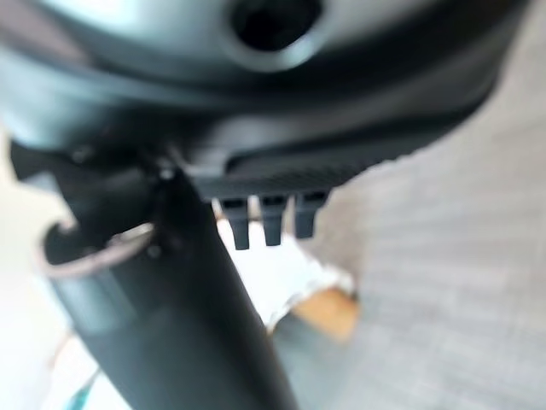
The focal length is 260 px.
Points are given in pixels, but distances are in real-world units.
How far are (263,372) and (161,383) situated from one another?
1.67 inches

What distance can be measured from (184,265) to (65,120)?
56mm

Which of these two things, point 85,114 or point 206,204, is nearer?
point 85,114

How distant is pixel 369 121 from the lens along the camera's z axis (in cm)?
6.8

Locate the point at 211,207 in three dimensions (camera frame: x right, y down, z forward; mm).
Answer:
(-27, -3, 113)

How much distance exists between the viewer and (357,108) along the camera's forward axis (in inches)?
2.52

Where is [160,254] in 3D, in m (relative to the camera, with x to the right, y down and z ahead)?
(-0.039, 0.015, 0.091)

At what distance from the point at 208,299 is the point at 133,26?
0.086 m

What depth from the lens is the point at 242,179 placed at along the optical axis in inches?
3.50

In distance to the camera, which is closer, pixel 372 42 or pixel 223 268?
pixel 372 42

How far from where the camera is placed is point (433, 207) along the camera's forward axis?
90.7 centimetres

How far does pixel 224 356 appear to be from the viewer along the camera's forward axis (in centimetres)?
10.4

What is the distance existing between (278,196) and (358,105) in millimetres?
64

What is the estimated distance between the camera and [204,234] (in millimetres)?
103

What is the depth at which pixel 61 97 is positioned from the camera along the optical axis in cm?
5.8

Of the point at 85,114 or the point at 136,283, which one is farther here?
the point at 136,283

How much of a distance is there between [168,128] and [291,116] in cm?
3.1

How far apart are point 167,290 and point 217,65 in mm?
74

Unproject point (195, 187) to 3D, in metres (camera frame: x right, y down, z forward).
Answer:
(-0.029, -0.010, 0.097)

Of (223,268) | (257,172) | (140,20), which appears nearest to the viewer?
(140,20)

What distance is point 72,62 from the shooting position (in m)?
0.054

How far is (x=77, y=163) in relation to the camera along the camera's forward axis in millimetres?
80

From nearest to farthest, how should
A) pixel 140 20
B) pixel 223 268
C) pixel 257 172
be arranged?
pixel 140 20 < pixel 257 172 < pixel 223 268
